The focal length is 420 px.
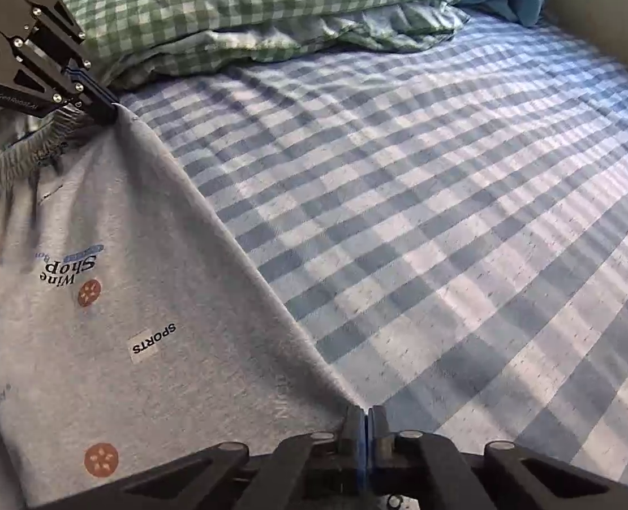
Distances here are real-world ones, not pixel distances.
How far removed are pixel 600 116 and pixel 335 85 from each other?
33.8 centimetres

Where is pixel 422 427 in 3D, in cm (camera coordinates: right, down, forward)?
(5.4, 8.6, 19.3)

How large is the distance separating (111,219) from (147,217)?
1.15 inches

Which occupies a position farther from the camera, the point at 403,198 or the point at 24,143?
the point at 24,143

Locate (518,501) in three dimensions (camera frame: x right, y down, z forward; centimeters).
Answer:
(3.6, 4.3, 5.9)

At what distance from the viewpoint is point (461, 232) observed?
0.912ft

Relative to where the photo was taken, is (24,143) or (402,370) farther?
(24,143)

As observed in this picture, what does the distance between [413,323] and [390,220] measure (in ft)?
0.27

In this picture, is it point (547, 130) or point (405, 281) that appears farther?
point (547, 130)

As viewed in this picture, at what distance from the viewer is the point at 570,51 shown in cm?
56.0

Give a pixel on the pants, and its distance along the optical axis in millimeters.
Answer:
[132, 290], 207 millimeters

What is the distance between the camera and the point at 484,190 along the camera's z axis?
1.009ft

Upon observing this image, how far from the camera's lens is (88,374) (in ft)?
0.61

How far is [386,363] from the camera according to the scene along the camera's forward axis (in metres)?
0.22

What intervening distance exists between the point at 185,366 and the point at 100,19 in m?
0.36

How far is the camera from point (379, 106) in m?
0.37

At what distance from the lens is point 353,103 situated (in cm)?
37.3

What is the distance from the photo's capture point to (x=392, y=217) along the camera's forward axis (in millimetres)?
283

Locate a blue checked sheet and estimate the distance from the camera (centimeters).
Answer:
[529,204], 30.2 centimeters
